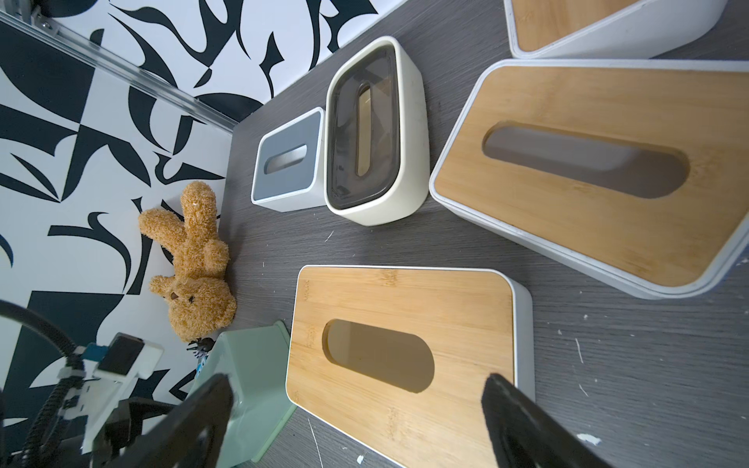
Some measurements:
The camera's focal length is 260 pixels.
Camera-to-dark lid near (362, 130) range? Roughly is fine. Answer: 31 cm.
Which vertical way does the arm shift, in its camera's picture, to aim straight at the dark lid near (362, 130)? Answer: Up.
